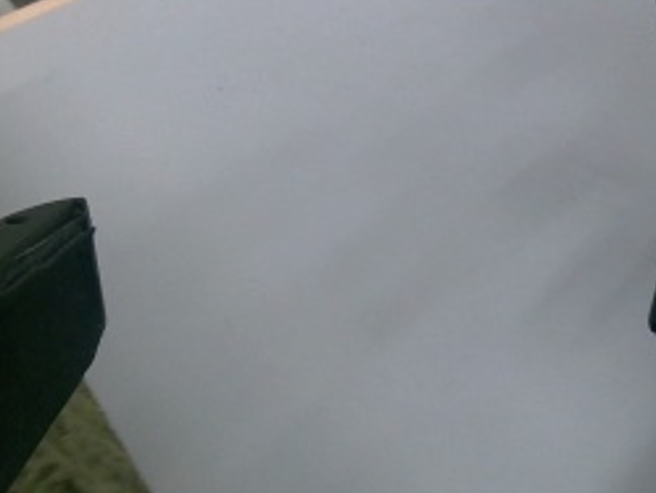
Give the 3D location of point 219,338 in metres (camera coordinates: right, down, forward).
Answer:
(-0.046, 0.039, 0.246)

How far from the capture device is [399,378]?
0.777 feet

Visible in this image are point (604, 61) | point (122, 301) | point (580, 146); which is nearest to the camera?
point (122, 301)

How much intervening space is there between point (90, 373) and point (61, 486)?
0.456 feet

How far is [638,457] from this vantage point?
0.723ft

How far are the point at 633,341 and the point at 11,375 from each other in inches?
9.67

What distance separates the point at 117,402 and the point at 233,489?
0.06 m

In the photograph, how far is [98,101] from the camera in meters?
0.32

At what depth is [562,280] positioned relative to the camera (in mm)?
261

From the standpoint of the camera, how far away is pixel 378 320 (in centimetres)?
25.0

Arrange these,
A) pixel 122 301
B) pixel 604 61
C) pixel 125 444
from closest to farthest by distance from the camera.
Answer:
pixel 125 444, pixel 122 301, pixel 604 61

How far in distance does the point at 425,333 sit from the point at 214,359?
0.09 meters

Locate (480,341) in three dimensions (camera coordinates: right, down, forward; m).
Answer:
(0.066, 0.041, 0.245)

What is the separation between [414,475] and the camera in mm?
217

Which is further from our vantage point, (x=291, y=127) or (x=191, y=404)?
(x=291, y=127)

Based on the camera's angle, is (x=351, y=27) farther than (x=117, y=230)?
Yes

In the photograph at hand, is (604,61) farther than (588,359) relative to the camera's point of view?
Yes

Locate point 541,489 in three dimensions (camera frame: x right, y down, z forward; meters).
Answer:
(0.080, 0.091, 0.214)

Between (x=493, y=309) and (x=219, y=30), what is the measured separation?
23.7 centimetres

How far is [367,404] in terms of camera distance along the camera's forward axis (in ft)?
0.76

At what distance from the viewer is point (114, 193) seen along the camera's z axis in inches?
11.27

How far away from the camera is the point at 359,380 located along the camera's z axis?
23.6cm

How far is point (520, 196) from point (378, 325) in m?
0.10
